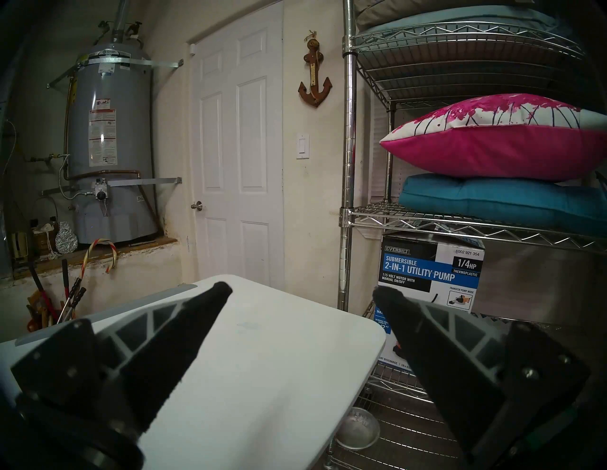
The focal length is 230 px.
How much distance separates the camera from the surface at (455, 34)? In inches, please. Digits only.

12.4

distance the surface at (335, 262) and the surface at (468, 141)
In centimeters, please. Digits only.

79.2

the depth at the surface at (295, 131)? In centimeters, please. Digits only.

108.1

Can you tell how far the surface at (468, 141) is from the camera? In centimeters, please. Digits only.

38.1

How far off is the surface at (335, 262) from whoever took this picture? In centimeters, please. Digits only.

109.8

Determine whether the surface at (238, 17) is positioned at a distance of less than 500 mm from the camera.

no

